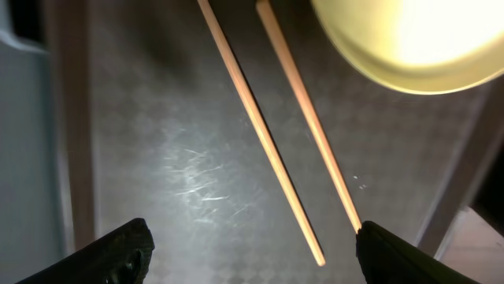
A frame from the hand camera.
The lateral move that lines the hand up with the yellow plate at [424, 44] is 4.4 inches right.
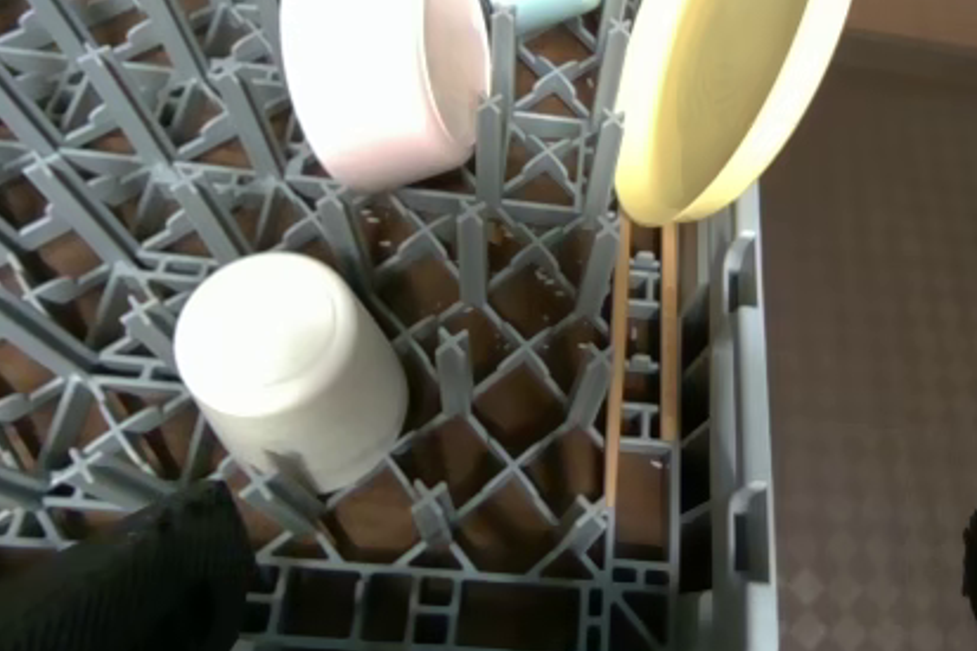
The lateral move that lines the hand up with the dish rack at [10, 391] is 10.1 inches left.
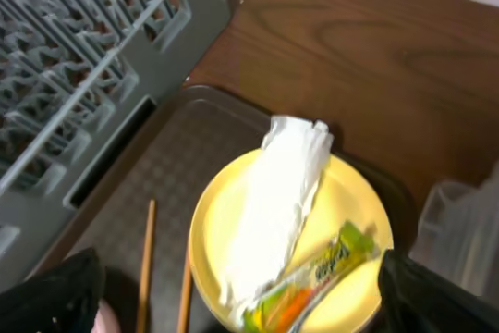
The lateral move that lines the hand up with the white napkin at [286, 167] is 1.8 inches right.
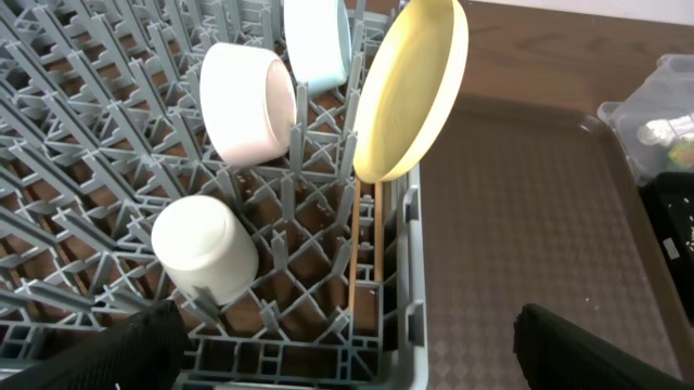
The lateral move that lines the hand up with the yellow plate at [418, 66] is 2.6 inches right.
